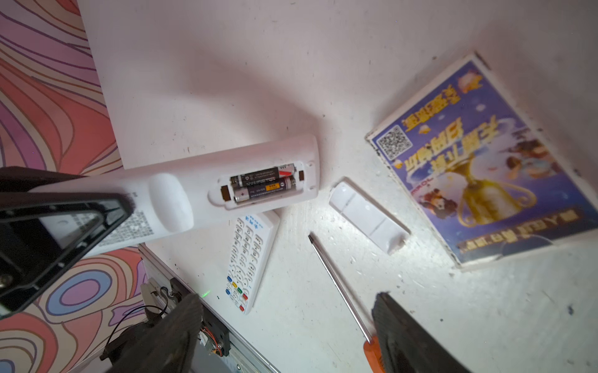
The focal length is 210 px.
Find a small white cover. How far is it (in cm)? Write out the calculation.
Location: (368, 216)
Edge pixels: (357, 228), (377, 206)
Span in pixels = sqrt((377 - 357)^2 + (228 - 206)^2) = 30 px
Actual span: about 2.4 cm
Distance from the camera = focal length * actual span / span in pixels = 210 * 2.4 / 30 = 16.8 cm
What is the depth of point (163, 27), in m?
0.25
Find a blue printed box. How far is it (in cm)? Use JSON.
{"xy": [479, 168], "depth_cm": 10.0}
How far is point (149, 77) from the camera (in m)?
0.30
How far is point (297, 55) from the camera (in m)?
0.16
